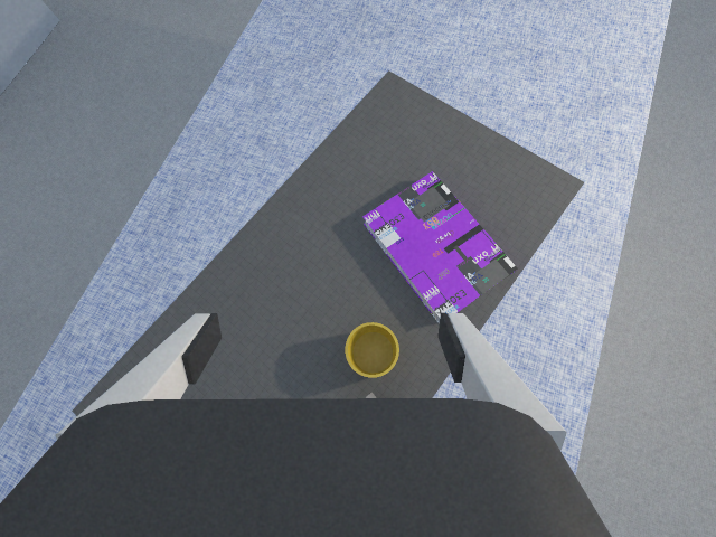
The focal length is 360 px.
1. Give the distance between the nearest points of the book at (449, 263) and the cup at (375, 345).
6.0 cm
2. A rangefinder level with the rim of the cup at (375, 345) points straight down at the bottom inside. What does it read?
4.6 cm
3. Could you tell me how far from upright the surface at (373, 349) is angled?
90°
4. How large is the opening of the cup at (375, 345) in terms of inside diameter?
5.6 cm
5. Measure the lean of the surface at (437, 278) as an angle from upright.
90°
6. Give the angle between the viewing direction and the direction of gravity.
17°
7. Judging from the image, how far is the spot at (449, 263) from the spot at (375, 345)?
14.2 cm
